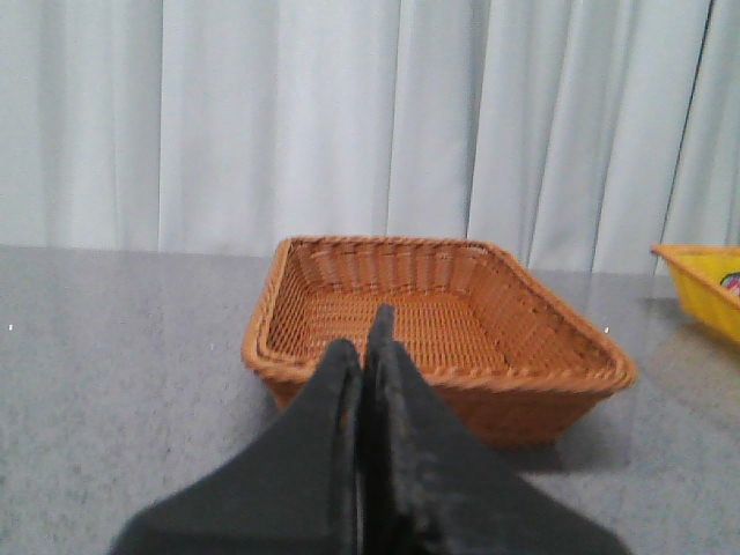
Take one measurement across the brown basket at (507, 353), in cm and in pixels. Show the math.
Actual size ≈ 25.4 cm
Edges: (259, 301), (635, 371)
Size in the image = sqrt((635 - 259)^2 + (371 - 301)^2) = 382 px
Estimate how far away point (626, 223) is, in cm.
81.7
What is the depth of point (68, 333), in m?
0.513
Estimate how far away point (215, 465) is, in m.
0.336
